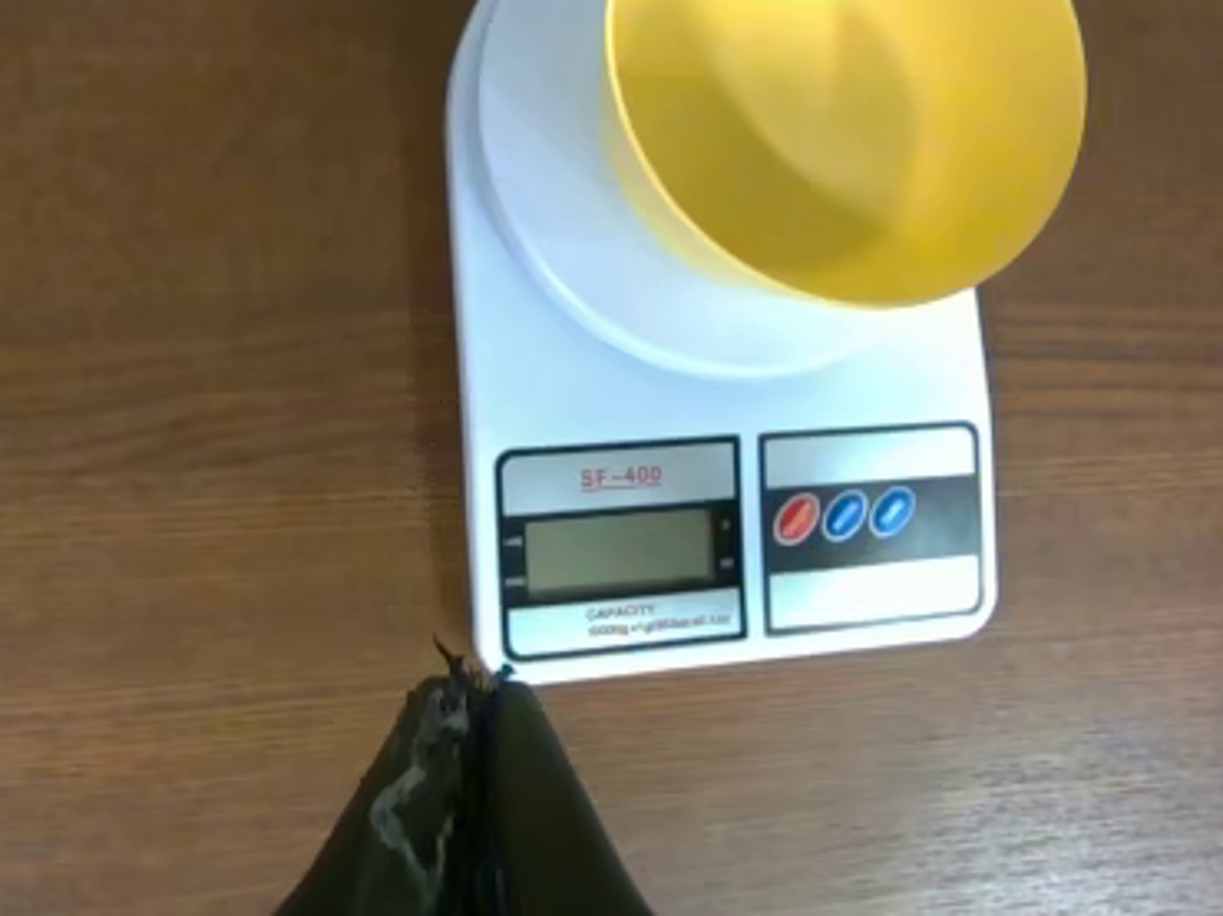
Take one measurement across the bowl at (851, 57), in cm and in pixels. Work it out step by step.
True span: about 11.5 cm
Edges: (606, 57), (1082, 57)
Apparent span = 1082 - 606 = 476 px
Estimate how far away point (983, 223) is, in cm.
26.2
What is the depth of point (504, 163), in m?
0.28
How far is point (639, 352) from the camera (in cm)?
28.2
